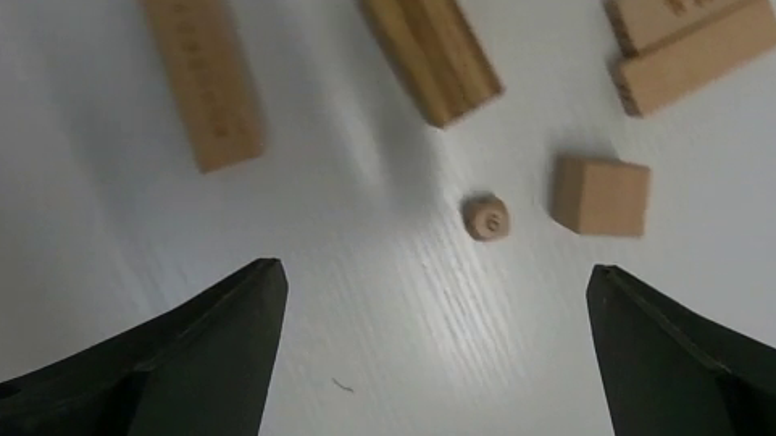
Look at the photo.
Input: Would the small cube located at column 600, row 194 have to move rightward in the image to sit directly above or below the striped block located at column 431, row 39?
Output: No.
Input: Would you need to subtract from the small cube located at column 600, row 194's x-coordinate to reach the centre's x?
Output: Yes.
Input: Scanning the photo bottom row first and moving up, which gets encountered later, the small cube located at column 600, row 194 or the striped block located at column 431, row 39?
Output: The striped block.
